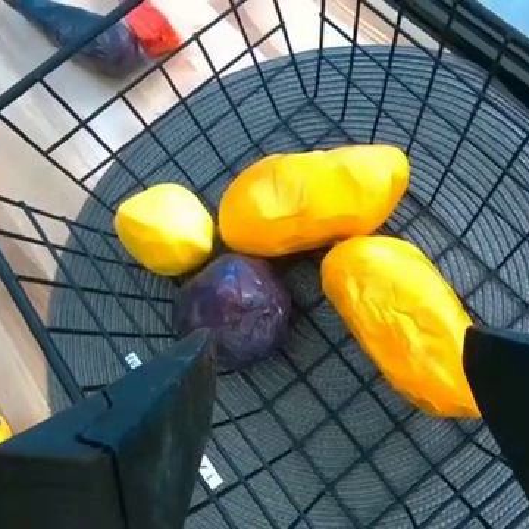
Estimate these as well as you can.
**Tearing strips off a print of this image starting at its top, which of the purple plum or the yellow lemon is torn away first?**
The yellow lemon.

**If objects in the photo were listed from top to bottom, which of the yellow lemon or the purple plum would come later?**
The purple plum.

